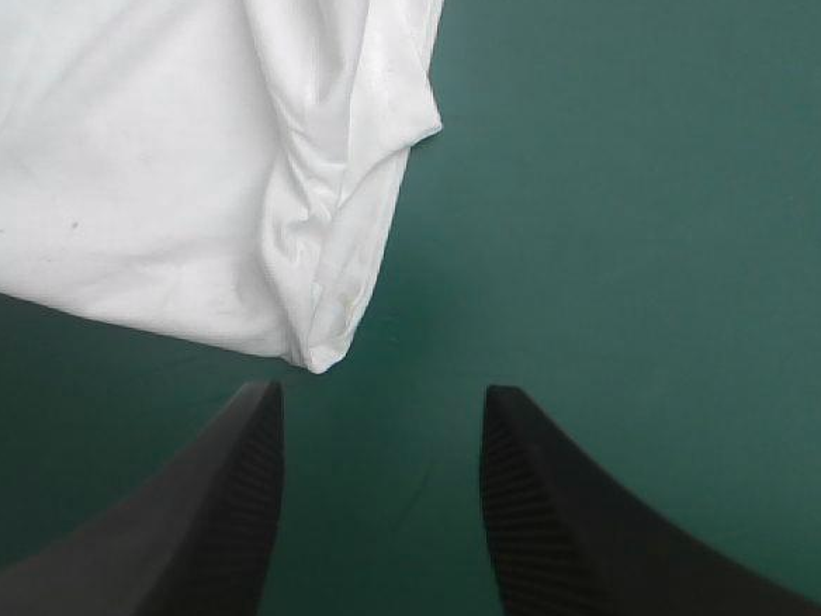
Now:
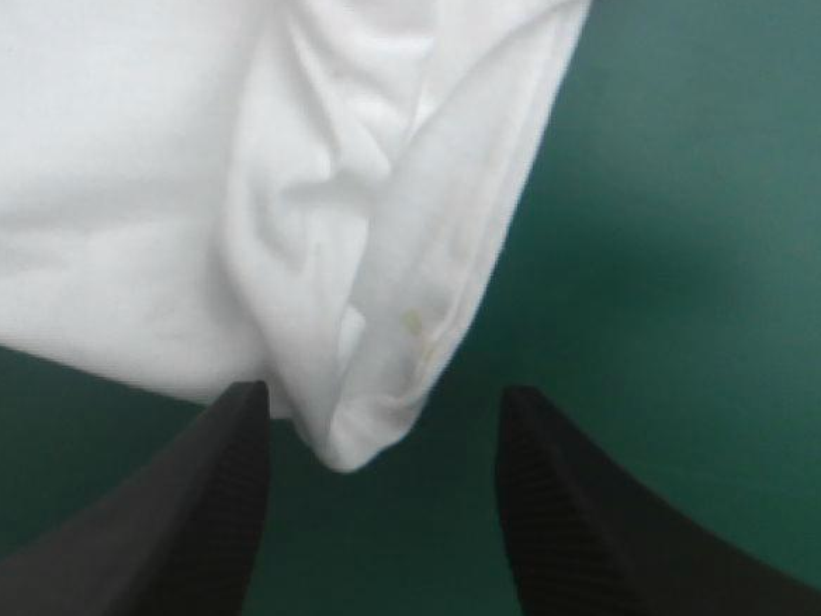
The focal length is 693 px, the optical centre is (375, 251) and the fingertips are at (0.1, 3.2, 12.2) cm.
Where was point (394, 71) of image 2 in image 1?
[331, 176]
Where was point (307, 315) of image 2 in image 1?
[298, 283]
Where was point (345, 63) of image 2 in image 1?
[312, 173]
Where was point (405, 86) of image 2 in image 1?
[336, 183]
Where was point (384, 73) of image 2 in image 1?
[327, 177]
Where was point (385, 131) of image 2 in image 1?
[329, 201]
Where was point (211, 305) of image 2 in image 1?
[243, 297]
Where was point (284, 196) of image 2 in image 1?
[288, 227]
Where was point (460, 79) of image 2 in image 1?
[358, 183]
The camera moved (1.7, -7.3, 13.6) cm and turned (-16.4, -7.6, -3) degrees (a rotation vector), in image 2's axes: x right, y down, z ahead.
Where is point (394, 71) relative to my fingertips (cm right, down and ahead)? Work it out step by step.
In image 1: (331, 176)
Lens distortion: small
Without the rotation = (331, 176) rotated by (16.4, 7.6, 3) degrees = (434, -37)
Disparity in y = -37 - 71 = -108 px
Pixels from centre = -37 - 251 = -288 px
Depth = (focal length * move down - pixels from centre * move ahead) / disparity = (693 * (-7.3) - (-288) * 13.6) / (-108) = (-5058.9 - (-3916.8)) / (-108) = -1142.1 / (-108) = 10.6 cm
Right of the camera = (x - centre x) * depth / focal length = (394 - 375) * 10.6 / 693 = 0.3 cm
Down from the camera = (y - centre y) * depth / focal length = (71 - 251) * 10.6 / 693 = -2.8 cm
Offset = (right, down, depth) - fingertips = (0.3, -2.8, 10.6) - (0.1, 3.2, 12.2) = (0.2, -6.0, -1.6) cm
Would the fingertips close on that exact spot? no
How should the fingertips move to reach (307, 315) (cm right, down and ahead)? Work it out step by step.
In image 1: (298, 283)
Lens distortion: small
Without the rotation = (298, 283) rotated by (16.4, 7.6, 3) degrees = (394, 80)
Disparity in y = 80 - 315 = -235 px
Pixels from centre = 80 - 251 = -171 px
Depth = (focal length * move down - pixels from centre * move ahead) / disparity = (693 * (-7.3) - (-171) * 13.6) / (-235) = (-5058.9 - (-2325.6)) / (-235) = -2733.3 / (-235) = 11.6 cm
Right of the camera = (x - centre x) * depth / focal length = (307 - 375) * 11.6 / 693 = -1.1 cm
Down from the camera = (y - centre y) * depth / focal length = (315 - 251) * 11.6 / 693 = 1.1 cm
Offset = (right, down, depth) - fingertips = (-1.1, 1.1, 11.6) - (0.1, 3.2, 12.2) = (-1.2, -2.1, -0.6) cm
Would the fingertips close on that exact spot? no
